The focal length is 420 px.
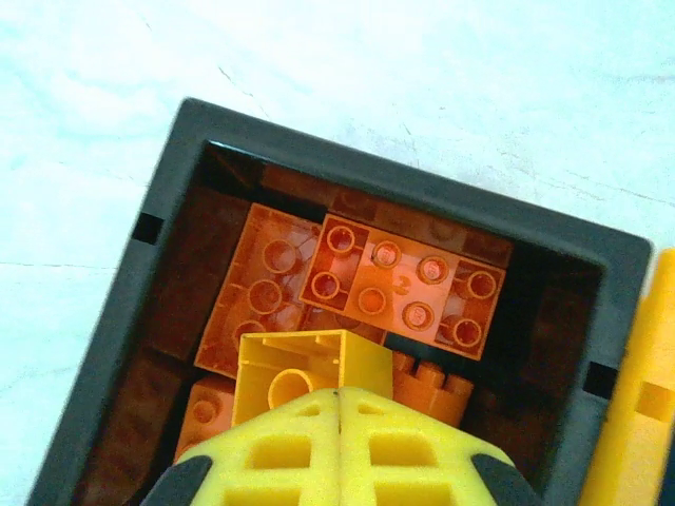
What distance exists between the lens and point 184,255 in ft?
0.375

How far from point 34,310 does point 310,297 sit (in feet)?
0.431

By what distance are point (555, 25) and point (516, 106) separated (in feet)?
0.138

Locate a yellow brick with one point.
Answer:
(301,364)

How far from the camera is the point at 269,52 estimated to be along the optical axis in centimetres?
18.8

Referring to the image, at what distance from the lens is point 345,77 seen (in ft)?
0.608

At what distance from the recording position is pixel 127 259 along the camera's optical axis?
10.1 cm

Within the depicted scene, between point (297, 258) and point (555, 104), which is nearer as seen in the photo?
point (297, 258)

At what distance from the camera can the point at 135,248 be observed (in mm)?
101

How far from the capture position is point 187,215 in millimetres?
108

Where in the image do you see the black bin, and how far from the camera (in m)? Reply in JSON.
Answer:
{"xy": [137, 285], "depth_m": 0.100}

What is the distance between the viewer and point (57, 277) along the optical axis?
0.183m

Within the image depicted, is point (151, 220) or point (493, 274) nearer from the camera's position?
point (151, 220)

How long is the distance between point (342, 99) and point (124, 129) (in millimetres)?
100

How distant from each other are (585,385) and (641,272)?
29 mm

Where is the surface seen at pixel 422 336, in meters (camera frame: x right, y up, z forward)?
(0.030, -0.027, 0.137)

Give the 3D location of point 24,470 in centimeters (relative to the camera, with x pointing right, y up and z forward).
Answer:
(-13.2, -9.3, 17.6)

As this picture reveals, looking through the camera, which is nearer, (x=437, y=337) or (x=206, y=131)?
(x=206, y=131)

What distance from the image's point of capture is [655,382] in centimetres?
8.9
